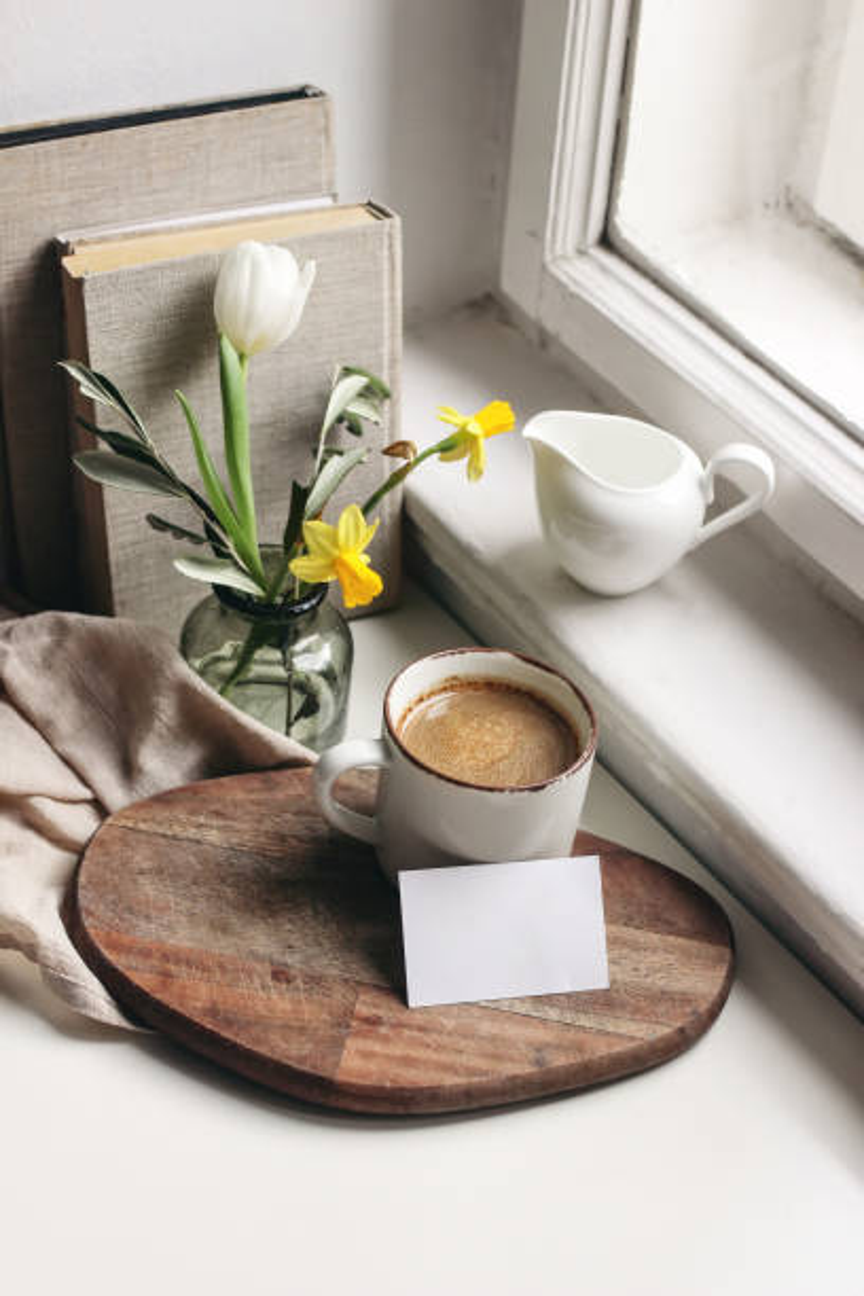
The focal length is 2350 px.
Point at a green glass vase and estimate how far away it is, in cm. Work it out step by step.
Position in the image: (276, 659)
Endpoints: (193, 608), (346, 706)
Size in the image = √((346 - 193)² + (706 - 608)²) = 182 px
Physical size ≈ 9.2 cm
Distance from the camera = focal length × physical size / size in the image = 2350 × 9.2 / 182 = 118.8 cm
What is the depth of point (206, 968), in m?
1.078
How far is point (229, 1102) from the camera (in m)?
1.053
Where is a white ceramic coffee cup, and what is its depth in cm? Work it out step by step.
Position in the image: (452, 803)
Endpoints: (325, 816), (596, 738)
Size in the image = √((596 - 325)² + (816 - 738)²) = 282 px
Physical size ≈ 12.9 cm
Distance from the camera = focal length × physical size / size in the image = 2350 × 12.9 / 282 = 107.5 cm
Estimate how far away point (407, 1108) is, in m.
1.038
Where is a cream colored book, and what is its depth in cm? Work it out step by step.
Position in the image: (286, 382)
Endpoints: (92, 606), (333, 208)
Size in the image = √((333 - 92)² + (606 - 208)²) = 465 px
Physical size ≈ 23.6 cm
Distance from the camera = focal length × physical size / size in the image = 2350 × 23.6 / 465 = 119.3 cm
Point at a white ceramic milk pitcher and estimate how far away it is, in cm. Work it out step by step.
Position in the image: (627, 496)
Endpoints: (536, 486), (761, 507)
Size in the image = √((761 - 536)² + (507 - 486)²) = 226 px
Physical size ≈ 11.4 cm
Distance from the camera = focal length × physical size / size in the image = 2350 × 11.4 / 226 = 118.5 cm
